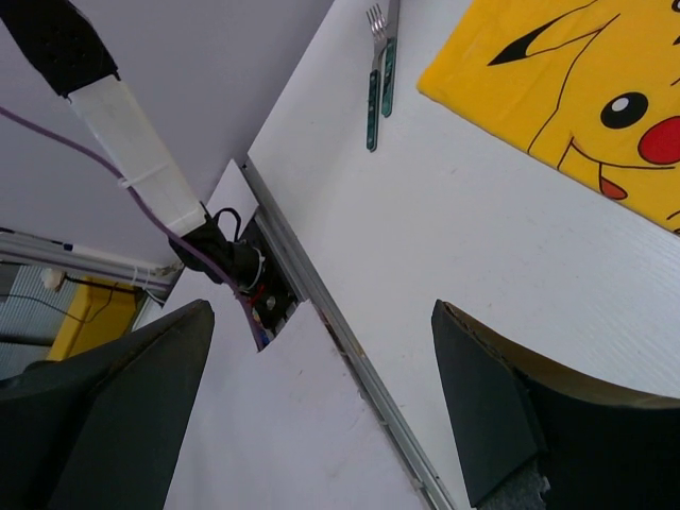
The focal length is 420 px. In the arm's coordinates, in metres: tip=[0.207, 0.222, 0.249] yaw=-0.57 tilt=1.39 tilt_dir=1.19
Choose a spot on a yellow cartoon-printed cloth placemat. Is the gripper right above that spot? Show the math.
Yellow cartoon-printed cloth placemat: pixel (572, 80)
Spot straight below the gripper: (566, 376)
Offset right in the picture ≈ 0.057 m
Offset up in the picture ≈ 0.237 m
Picture right, in the arm's axes = (cos(yaw), sin(yaw)) = (cos(-0.57), sin(-0.57)) = (0.842, -0.540)
Picture up, in the arm's axes = (-sin(yaw), cos(yaw)) = (0.540, 0.842)
Move = offset right × picture right + offset up × picture up = 0.057 × (0.842, -0.540) + 0.237 × (0.540, 0.842) = (0.176, 0.169) m
New position = tip + move = (0.207, 0.222) + (0.176, 0.169) = (0.383, 0.391) m
Length of the move = √(0.176² + 0.169²) = 0.244 m
Lined up (within 0.02 m)? 0.244 ≥ 0.02, so no
